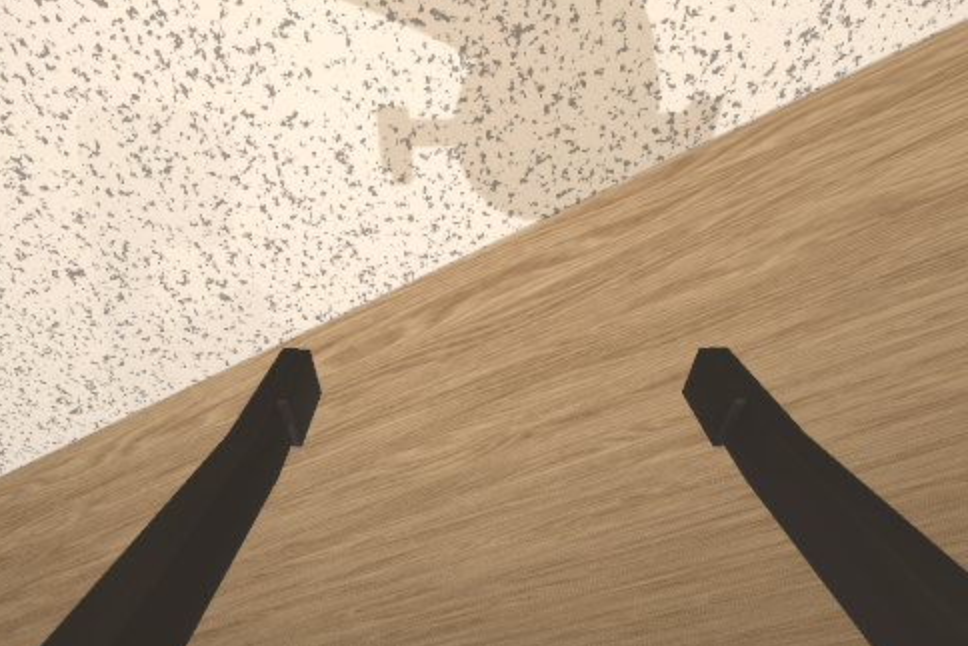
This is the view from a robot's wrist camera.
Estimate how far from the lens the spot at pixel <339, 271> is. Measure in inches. 9 in
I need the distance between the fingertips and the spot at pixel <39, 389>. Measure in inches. 13 in
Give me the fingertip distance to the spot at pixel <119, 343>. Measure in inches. 10 in
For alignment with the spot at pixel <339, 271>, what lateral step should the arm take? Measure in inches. 3 in to the left
